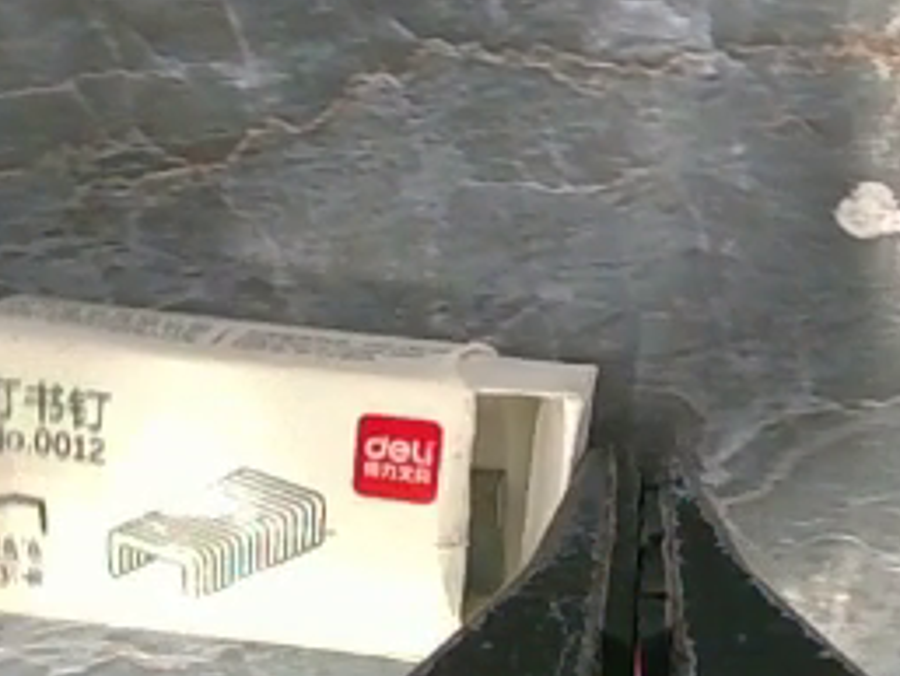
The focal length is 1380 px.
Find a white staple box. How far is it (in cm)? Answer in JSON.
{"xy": [208, 478], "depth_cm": 13.7}
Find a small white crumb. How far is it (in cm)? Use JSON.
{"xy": [866, 215], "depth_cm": 14.4}
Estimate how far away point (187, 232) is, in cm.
14.6
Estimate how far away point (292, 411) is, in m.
0.136
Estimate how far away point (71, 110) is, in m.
0.143
